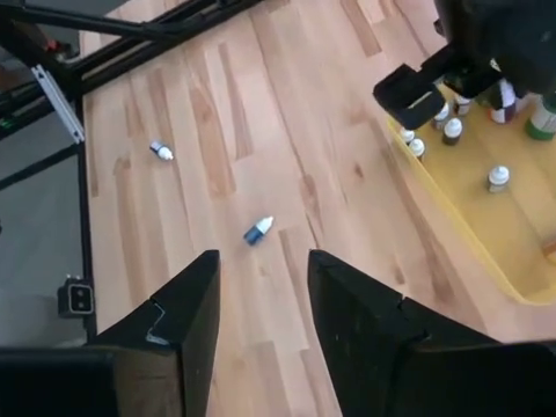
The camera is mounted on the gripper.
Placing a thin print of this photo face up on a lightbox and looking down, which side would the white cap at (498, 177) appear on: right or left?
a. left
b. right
b. right

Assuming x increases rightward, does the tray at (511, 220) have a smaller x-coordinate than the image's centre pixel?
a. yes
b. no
b. no

